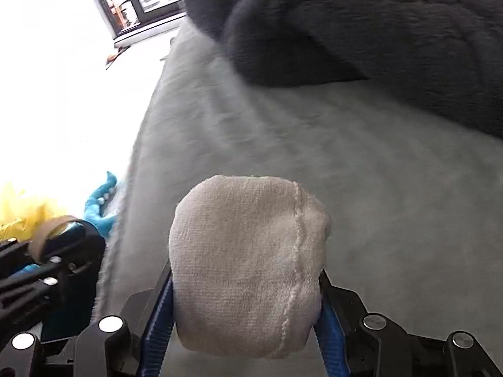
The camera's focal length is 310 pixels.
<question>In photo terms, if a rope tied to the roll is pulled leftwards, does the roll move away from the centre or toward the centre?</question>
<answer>away from the centre</answer>
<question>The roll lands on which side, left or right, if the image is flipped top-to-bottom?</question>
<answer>left</answer>
